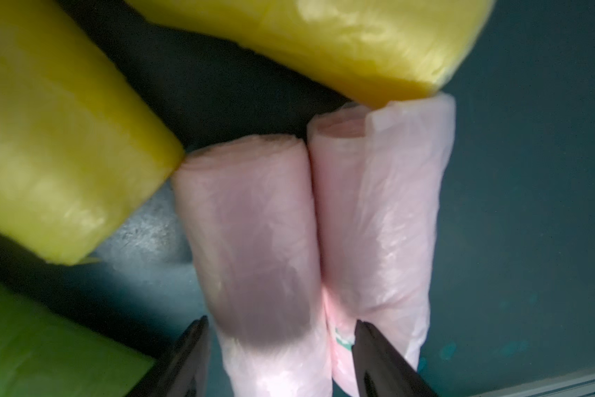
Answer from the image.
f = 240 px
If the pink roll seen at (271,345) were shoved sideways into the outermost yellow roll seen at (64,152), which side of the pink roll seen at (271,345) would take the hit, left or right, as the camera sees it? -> left
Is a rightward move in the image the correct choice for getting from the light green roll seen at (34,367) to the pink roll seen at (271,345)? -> yes
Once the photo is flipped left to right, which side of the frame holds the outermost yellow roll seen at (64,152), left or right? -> right
